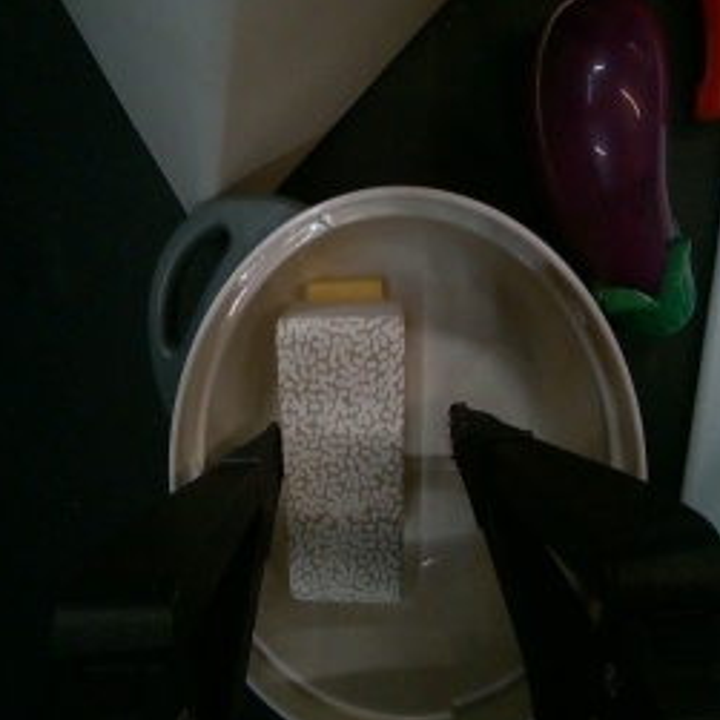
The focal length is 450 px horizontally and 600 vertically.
Not the pixel distance, the real one: how far is pixel (684,621) from pixel (136,618) in millimeters? 86 millimeters
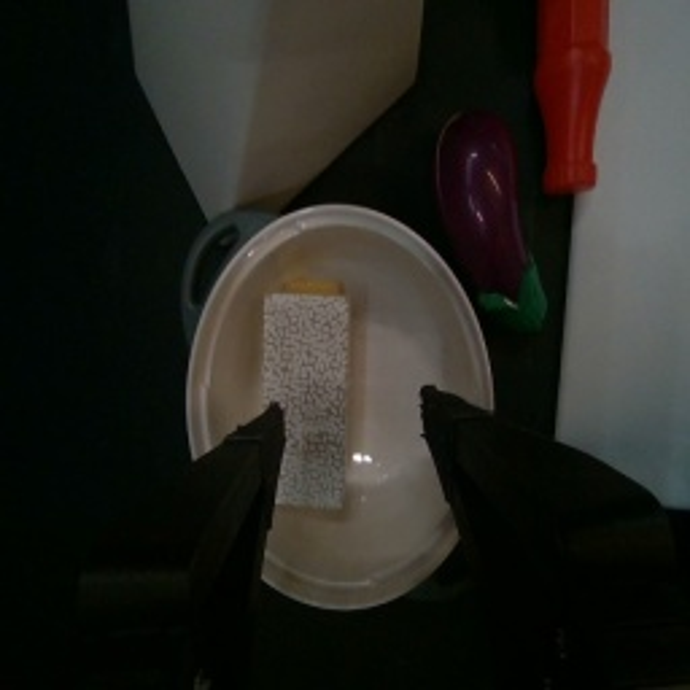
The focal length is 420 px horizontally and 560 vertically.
Not the pixel distance, the real one: how far is pixel (101,572) from pixel (575,548) in millimeters? 80 millimeters
